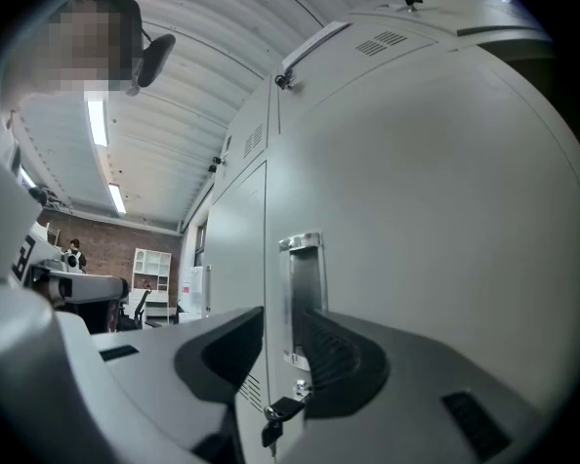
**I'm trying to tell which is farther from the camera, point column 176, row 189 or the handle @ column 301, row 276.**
point column 176, row 189

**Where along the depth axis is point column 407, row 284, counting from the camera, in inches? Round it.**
3 in

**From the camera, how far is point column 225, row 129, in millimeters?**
1497 mm

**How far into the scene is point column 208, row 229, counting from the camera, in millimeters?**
382 mm

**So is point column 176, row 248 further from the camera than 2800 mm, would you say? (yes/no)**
yes

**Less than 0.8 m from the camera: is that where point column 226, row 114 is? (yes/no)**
no

